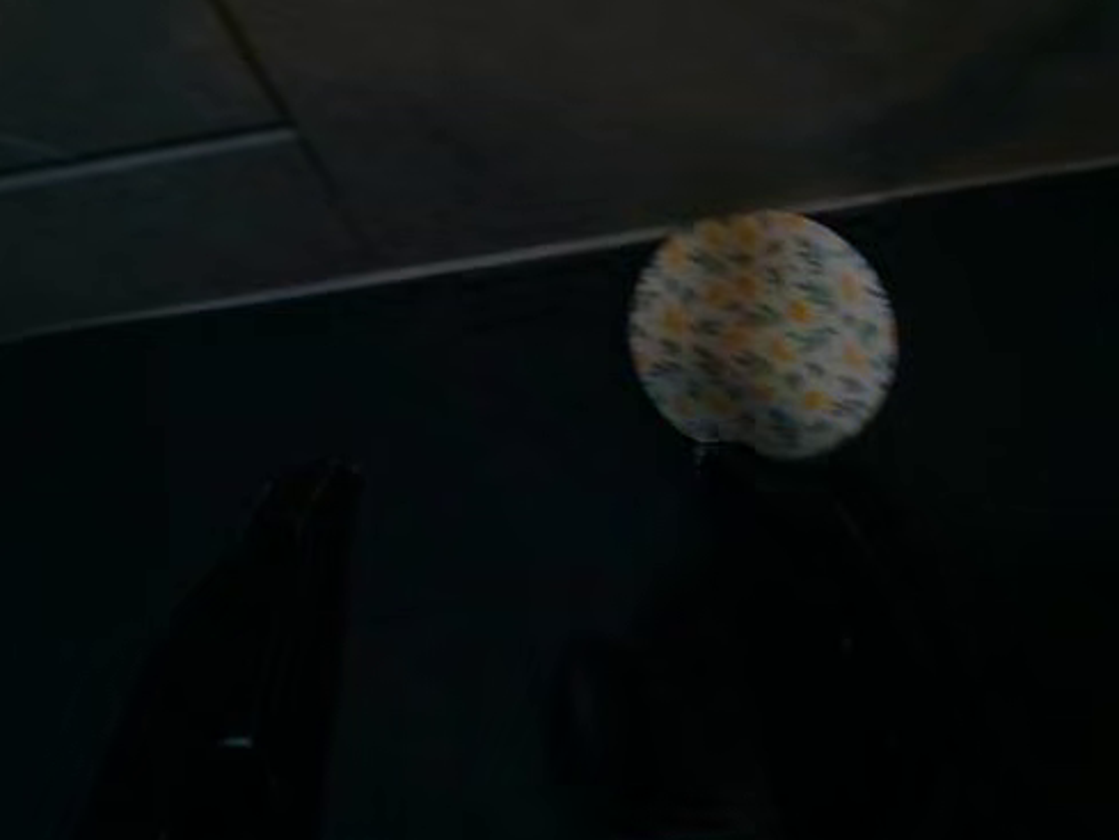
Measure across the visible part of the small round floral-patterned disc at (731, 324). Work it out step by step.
Real size ≈ 19.3 cm
Edges: (635, 304), (894, 359)
Size in the image = sqrt((894 - 635)^2 + (359 - 304)^2) = 265 px
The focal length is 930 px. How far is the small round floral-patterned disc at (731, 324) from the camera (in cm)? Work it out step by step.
Depth = focal length * real size / size in the image = 930 * 19.3 / 265 = 67.7 cm
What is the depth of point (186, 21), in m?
0.300
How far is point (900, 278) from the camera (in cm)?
69.3
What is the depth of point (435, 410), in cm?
70.1
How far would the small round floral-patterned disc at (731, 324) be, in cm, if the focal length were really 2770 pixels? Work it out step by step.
Depth = focal length * real size / size in the image = 2770 * 19.3 / 265 = 201.7 cm
